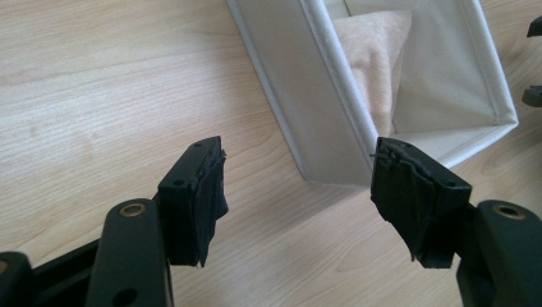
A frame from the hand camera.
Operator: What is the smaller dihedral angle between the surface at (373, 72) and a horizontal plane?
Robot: 25°.
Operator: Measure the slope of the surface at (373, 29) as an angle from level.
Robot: 6°.
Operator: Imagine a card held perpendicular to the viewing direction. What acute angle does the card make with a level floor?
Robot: 20°.
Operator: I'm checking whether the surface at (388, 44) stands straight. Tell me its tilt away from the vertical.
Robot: 71°.
